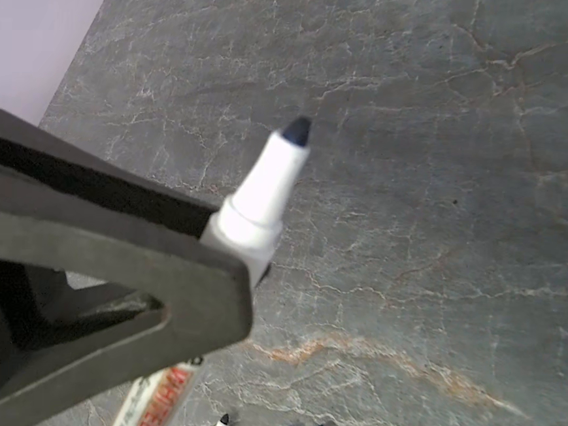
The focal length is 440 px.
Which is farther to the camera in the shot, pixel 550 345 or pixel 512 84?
pixel 512 84

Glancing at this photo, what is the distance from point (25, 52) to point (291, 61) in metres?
0.412

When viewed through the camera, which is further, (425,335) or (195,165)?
(195,165)

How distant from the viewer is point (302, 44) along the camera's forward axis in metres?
0.363

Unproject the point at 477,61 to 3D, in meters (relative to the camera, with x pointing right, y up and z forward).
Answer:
(0.101, 0.078, 0.290)

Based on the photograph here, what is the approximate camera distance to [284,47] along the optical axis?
0.373 meters

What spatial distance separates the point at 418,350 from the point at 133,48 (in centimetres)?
42.9

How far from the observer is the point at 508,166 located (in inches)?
10.23

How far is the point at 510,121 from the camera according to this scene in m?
0.268

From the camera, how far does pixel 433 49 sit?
307mm

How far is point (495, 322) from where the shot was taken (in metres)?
0.233

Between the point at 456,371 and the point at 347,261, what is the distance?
0.249 feet

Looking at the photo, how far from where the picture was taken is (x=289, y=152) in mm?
78

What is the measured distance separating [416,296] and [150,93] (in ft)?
1.058

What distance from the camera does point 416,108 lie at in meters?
0.296

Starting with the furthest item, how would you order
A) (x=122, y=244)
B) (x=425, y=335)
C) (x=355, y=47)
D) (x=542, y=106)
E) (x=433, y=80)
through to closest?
(x=355, y=47)
(x=433, y=80)
(x=542, y=106)
(x=425, y=335)
(x=122, y=244)

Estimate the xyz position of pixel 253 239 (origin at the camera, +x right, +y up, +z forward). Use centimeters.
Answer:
(-0.6, -0.5, 8.1)

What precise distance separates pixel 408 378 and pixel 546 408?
0.052 m

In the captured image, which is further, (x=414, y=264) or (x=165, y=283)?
(x=414, y=264)

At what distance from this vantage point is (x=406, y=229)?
0.884 ft

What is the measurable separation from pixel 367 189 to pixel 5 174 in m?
0.235

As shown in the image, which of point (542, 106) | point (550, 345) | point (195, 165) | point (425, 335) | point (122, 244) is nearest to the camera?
point (122, 244)

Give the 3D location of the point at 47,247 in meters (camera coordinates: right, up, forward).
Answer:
(-0.042, -0.006, 0.071)
